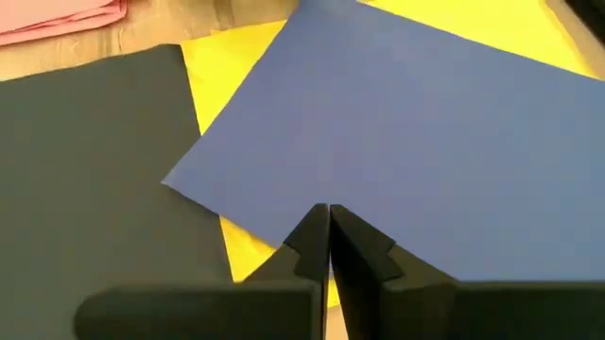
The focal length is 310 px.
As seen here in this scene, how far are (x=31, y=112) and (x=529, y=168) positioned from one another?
37.8cm

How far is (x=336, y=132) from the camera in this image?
0.230 meters

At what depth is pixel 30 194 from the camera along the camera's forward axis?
0.210 metres

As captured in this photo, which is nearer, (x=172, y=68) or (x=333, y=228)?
(x=333, y=228)

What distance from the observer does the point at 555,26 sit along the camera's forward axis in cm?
27.5

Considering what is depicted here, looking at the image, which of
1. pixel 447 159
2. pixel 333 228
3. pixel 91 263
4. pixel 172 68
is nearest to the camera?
pixel 333 228

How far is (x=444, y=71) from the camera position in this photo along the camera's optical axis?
0.835ft

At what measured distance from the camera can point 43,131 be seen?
229mm

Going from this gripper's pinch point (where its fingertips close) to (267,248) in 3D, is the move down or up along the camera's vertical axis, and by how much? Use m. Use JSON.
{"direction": "down", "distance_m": 0.031}

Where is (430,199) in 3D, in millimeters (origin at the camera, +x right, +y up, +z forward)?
(88, -20, 210)

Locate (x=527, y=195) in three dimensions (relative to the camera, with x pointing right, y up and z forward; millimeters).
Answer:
(157, -17, 212)

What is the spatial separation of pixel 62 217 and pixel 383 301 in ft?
0.748

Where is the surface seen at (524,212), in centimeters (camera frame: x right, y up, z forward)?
(15.2, -2.8, 20.8)

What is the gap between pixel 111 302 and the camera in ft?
0.109

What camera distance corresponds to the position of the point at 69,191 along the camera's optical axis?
0.691 ft

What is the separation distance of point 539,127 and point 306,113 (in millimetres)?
179

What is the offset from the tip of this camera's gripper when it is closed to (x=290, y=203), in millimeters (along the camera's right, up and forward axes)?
(-19, -3, 99)

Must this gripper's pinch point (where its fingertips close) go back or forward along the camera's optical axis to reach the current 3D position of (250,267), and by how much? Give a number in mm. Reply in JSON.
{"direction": "forward", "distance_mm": 81}

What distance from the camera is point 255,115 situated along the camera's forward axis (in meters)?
0.236

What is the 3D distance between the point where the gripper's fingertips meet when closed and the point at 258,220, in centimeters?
10.3

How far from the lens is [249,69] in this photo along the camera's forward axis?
0.253m

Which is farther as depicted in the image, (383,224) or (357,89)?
(357,89)

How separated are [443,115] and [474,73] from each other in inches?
2.12

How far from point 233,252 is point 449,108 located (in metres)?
0.194

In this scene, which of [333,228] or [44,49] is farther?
[44,49]

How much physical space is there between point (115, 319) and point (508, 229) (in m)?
0.233

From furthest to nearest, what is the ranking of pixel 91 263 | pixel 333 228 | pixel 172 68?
pixel 172 68 → pixel 91 263 → pixel 333 228
